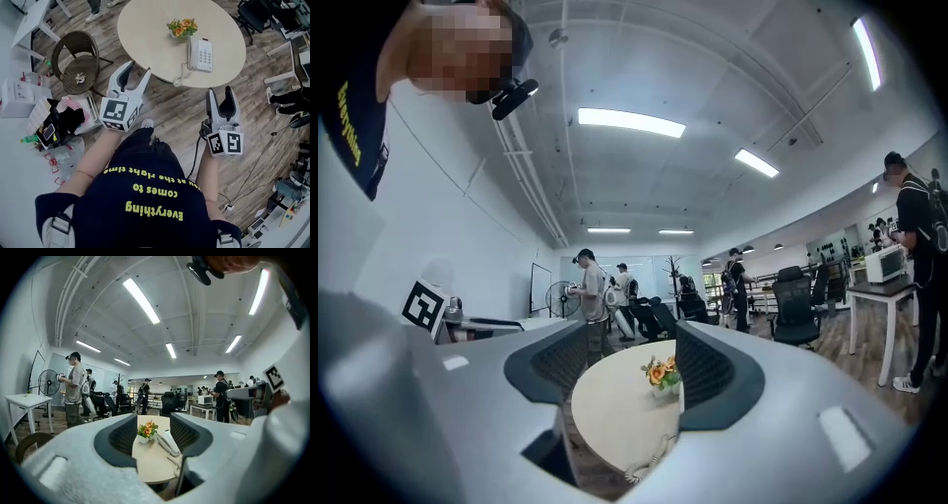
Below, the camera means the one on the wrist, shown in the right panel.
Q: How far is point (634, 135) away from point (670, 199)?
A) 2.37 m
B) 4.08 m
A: A)
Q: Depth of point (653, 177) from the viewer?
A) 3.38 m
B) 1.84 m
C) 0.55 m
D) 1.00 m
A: A)
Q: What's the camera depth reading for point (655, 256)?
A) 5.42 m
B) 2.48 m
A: A)
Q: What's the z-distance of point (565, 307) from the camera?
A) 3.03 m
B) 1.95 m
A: A)
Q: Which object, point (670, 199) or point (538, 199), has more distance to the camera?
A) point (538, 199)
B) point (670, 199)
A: B)
